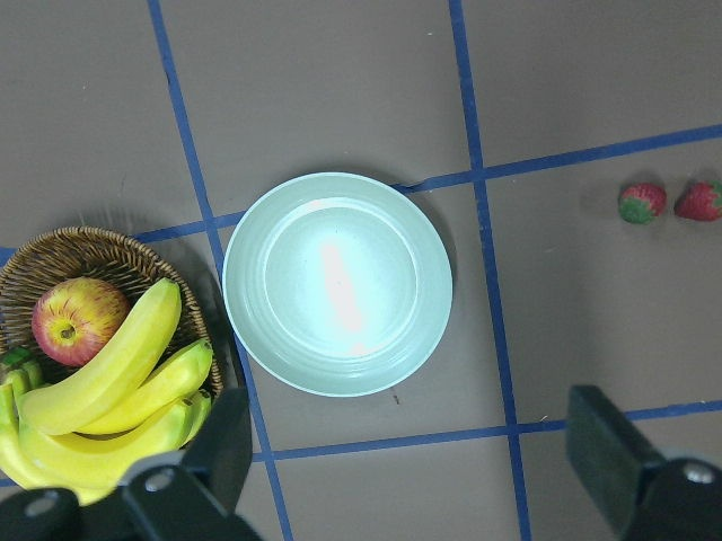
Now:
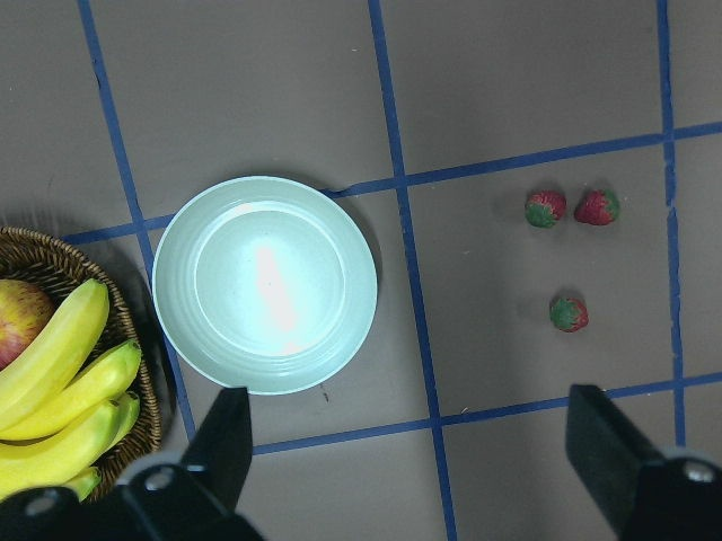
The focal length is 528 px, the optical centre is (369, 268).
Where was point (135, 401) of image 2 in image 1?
[207, 400]
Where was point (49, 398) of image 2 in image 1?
[125, 396]
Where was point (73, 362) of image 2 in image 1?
[148, 361]
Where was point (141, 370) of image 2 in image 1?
[213, 369]
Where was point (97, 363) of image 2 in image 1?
[170, 363]
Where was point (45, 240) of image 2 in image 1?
[120, 239]
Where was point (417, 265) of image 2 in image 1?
[496, 264]
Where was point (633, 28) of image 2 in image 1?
out of view
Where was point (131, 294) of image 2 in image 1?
[202, 292]
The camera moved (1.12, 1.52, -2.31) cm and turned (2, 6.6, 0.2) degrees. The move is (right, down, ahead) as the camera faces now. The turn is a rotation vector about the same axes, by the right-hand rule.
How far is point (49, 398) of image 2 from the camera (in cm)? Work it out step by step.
Same point in image 1: (125, 396)
Lens distortion: small
With the camera's turn undone = (125, 396) rotated by (-2, -6.6, -0.2) degrees = (44, 426)
Parallax in y = 426 - 398 = 28 px
Pixels from centre = 426 - 268 = 158 px
Depth = (focal length × move down - pixels from centre × move ahead) / parallax = (528 × 1.52 - 158 × (-2.31)) / 28 = (802.56 - (-364.98)) / 28 = 1167.54 / 28 = 41.7 cm
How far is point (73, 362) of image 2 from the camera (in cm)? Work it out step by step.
Same point in image 1: (148, 361)
Lens distortion: small
With the camera's turn undone = (148, 361) rotated by (-2, -6.6, -0.2) degrees = (71, 387)
Parallax in y = 387 - 362 = 25 px
Pixels from centre = 387 - 268 = 119 px
Depth = (focal length × move down - pixels from centre × move ahead) / parallax = (528 × 1.52 - 119 × (-2.31)) / 25 = (802.56 - (-274.89)) / 25 = 1077.45 / 25 = 43.1 cm
